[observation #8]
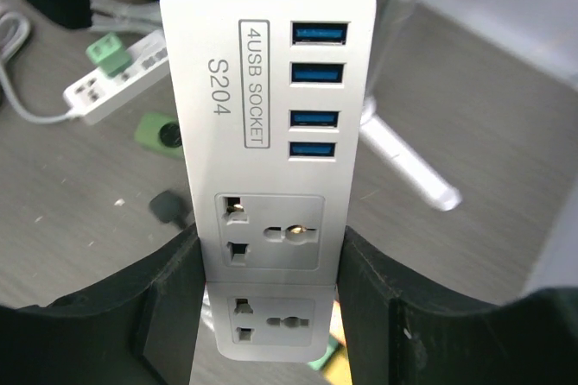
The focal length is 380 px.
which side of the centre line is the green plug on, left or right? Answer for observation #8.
left
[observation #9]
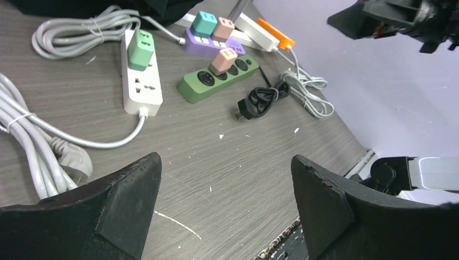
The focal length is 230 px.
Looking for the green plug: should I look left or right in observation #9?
left
